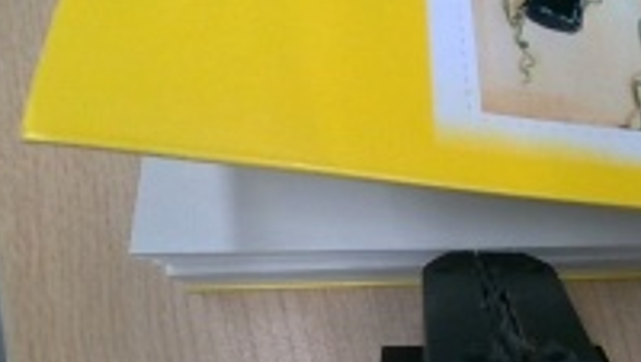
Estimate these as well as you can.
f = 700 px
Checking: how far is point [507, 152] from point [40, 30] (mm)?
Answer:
I get 98 millimetres.
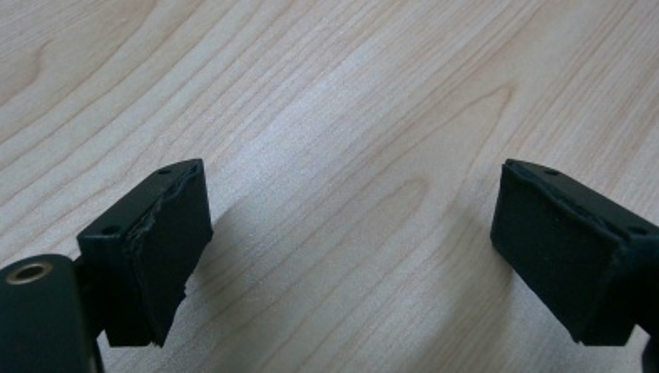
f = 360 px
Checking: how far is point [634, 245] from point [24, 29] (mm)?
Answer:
I get 190 millimetres.
